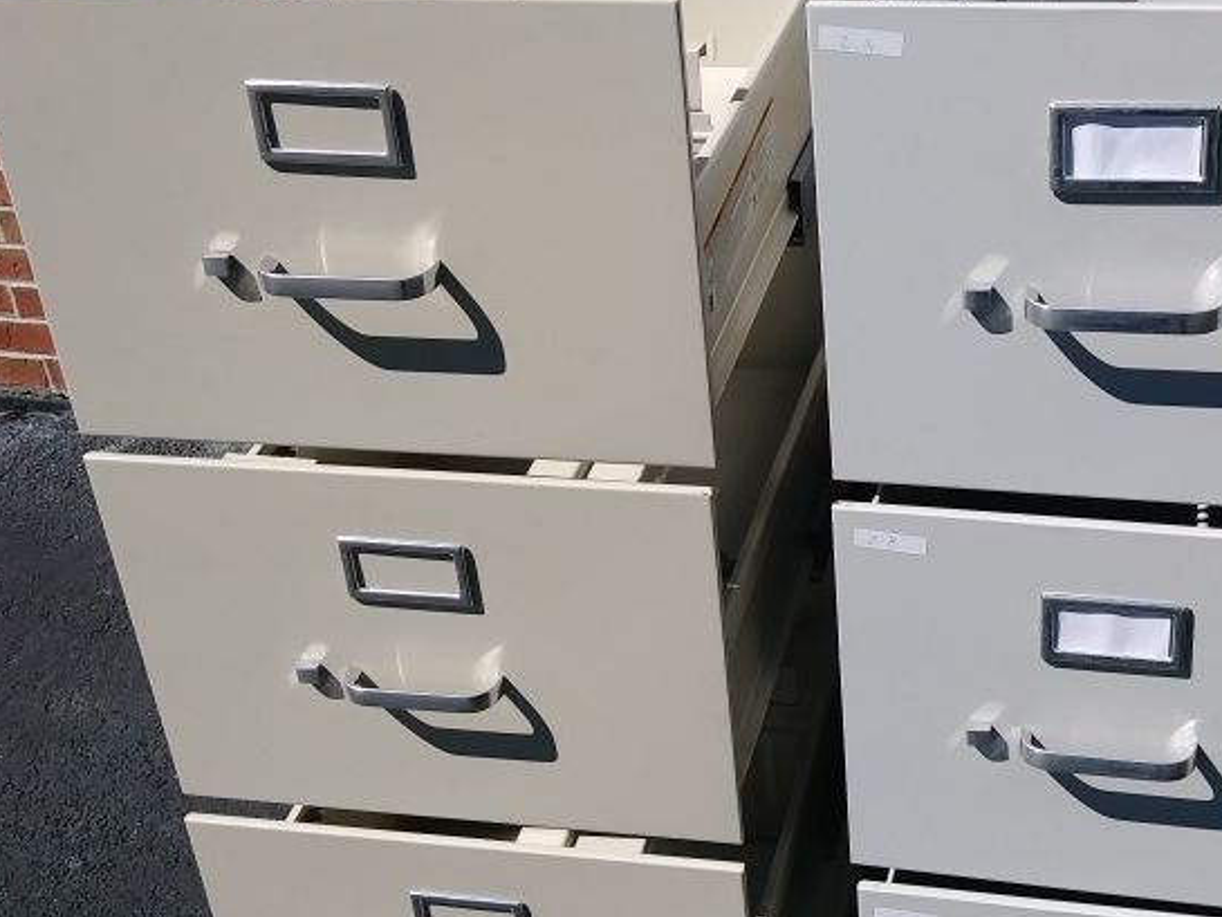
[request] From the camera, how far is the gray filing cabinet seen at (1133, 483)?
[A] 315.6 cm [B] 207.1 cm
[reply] B
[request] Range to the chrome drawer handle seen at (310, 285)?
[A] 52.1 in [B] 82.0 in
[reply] B
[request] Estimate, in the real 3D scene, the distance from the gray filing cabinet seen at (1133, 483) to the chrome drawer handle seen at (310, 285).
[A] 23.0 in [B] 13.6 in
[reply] A
